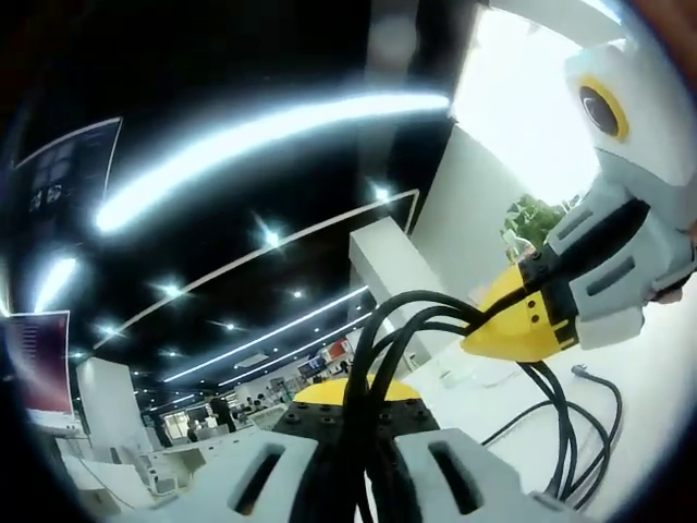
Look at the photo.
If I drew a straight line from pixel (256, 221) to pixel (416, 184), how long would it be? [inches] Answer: Approx. 95.3 inches
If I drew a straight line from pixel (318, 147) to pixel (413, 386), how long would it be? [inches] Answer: Approx. 91.8 inches
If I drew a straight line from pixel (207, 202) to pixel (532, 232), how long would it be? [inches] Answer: Approx. 103.7 inches
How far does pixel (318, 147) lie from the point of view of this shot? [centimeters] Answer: Approx. 220.5 centimeters
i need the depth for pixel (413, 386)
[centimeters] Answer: Approx. 64.8 centimeters
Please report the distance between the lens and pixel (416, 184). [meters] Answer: Approx. 3.388 meters
